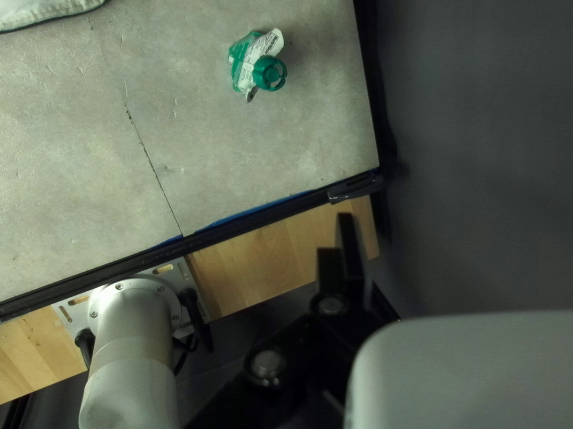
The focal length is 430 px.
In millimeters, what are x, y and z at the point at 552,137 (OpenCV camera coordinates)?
(217, -63, 344)

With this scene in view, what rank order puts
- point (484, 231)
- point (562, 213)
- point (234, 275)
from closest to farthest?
point (562, 213), point (484, 231), point (234, 275)

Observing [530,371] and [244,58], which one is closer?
[530,371]

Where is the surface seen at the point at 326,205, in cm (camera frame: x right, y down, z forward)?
(6.1, -1.3, 63.9)

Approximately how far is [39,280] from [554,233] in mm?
603

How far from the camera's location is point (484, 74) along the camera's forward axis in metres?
0.40

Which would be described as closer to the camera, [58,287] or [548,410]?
[548,410]

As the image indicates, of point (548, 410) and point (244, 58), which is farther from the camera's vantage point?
point (244, 58)

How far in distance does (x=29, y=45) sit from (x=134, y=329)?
336mm

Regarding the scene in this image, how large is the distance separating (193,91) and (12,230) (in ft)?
0.94

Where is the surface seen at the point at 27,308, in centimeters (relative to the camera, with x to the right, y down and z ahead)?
(-33.9, 12.4, 56.5)

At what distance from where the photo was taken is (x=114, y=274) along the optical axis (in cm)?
59.0

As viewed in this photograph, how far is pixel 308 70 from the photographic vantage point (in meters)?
0.55

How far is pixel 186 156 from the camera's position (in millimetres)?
555

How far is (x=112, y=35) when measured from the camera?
478mm

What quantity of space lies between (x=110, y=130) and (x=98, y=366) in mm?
275

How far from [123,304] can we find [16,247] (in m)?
0.15

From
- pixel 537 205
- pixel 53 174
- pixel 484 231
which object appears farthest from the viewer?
pixel 53 174

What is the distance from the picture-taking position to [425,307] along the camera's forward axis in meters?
0.68

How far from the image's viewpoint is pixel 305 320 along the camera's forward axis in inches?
4.32

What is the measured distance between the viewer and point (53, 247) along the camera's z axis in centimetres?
55.9

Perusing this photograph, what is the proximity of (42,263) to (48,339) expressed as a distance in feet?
0.41

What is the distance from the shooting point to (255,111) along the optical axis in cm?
55.4
